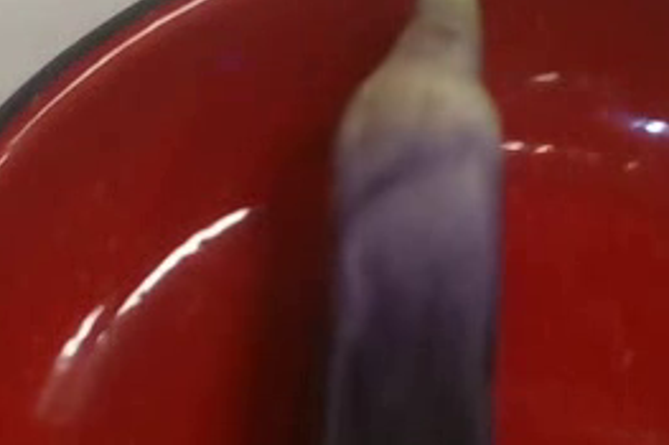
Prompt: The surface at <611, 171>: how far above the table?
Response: 0.0 centimetres

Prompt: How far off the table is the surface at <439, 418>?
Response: 3.5 centimetres

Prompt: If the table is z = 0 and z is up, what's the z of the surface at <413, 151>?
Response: 3.7 centimetres

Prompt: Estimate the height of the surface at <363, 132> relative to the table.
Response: 3.5 centimetres

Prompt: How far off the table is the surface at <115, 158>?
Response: 2.1 centimetres

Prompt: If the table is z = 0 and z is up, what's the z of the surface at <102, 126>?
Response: 2.6 centimetres

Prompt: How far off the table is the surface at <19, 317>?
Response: 1.6 centimetres

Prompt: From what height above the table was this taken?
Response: 26.2 centimetres

